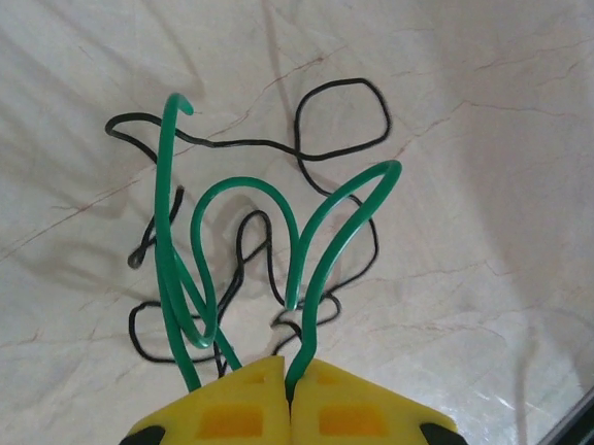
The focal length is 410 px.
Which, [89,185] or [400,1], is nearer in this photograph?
[89,185]

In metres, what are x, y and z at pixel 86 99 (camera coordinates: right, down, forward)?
(-0.059, -0.034, 0.111)

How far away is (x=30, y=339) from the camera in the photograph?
0.368 feet

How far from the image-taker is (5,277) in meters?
0.107

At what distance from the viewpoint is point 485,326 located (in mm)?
228

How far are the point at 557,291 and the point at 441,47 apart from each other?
18.4 cm

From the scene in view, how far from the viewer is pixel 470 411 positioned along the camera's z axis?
235 mm

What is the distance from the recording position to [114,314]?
0.123 metres

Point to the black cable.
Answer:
(351,80)

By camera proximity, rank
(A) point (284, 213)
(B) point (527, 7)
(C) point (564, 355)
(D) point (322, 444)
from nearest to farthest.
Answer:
(D) point (322, 444) < (A) point (284, 213) < (B) point (527, 7) < (C) point (564, 355)

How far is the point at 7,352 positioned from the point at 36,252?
29 millimetres

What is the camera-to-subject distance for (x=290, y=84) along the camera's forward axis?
14.3cm

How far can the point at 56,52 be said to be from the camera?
0.106m

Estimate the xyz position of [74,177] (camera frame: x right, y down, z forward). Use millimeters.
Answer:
(-63, -13, 112)

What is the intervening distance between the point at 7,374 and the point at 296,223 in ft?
0.332

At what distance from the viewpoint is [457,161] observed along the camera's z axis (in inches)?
7.69

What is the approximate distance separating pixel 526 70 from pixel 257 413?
0.222 meters

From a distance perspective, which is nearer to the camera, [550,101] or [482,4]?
[482,4]

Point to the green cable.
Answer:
(243,181)
